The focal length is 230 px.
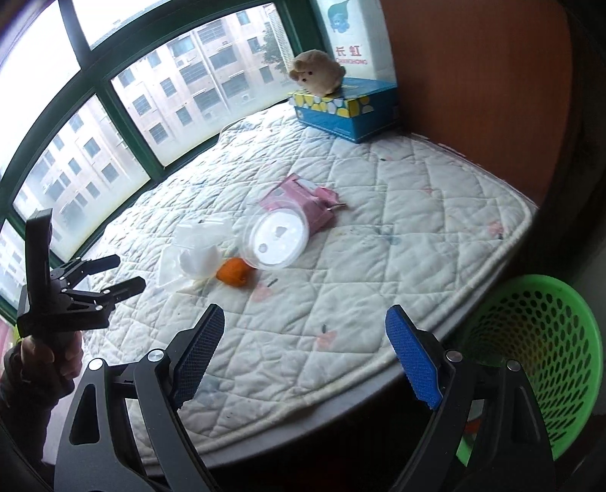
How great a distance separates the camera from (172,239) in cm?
40.1

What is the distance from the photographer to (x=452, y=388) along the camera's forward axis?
0.052 meters

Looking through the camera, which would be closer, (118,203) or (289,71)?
(289,71)

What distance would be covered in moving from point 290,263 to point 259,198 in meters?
0.153

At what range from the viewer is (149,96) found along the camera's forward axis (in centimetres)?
48.6

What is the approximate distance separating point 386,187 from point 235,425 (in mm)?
342

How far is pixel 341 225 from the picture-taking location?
0.288 m

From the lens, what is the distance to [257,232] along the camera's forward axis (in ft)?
1.071

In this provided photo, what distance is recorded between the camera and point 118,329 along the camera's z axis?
298 millimetres

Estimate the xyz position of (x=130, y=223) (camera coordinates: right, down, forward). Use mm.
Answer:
(-485, -61, 525)

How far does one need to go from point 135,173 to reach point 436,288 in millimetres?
851

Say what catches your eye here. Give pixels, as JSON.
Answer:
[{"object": "white carton", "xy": [350, 29]}]

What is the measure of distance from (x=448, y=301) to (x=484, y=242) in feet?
0.283

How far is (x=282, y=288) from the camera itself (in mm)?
258

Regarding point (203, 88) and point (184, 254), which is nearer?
point (184, 254)

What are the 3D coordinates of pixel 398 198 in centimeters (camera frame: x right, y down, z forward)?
(12.5, -6.2, 28.5)

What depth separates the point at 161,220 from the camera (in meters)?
0.463

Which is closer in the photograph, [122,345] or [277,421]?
[277,421]
